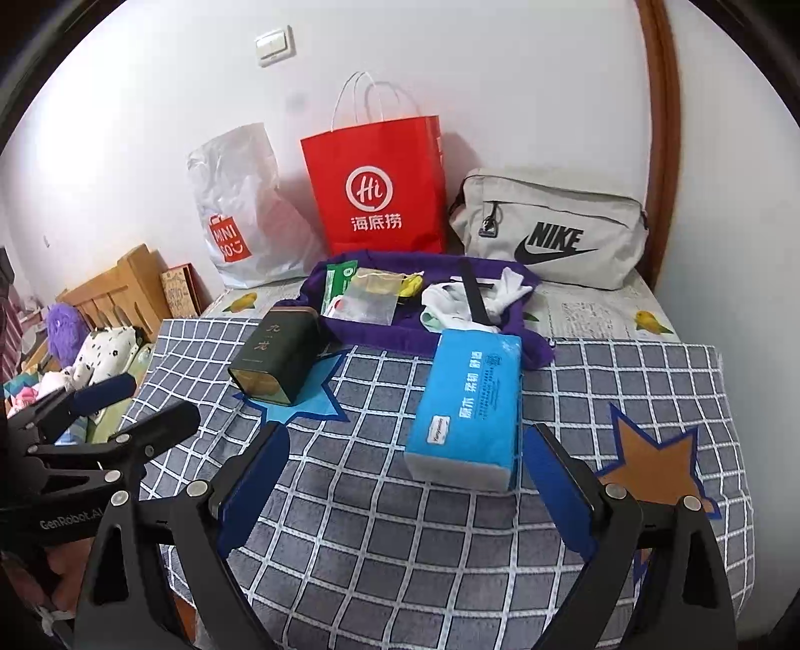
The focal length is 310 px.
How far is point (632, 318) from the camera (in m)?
0.390
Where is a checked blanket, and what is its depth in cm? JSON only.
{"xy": [380, 540], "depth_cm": 22.5}
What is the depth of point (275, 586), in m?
0.188
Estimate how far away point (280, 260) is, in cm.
54.5
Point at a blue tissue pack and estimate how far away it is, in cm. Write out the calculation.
Location: (468, 405)
Opposite edges: (420, 402), (519, 415)
Span in pixels = √((519 - 420)² + (415 - 402)²) = 100 px
Real span ≈ 8.7 cm
Depth = focal length · real span / span in pixels = 310 · 8.7 / 100 = 27.0 cm
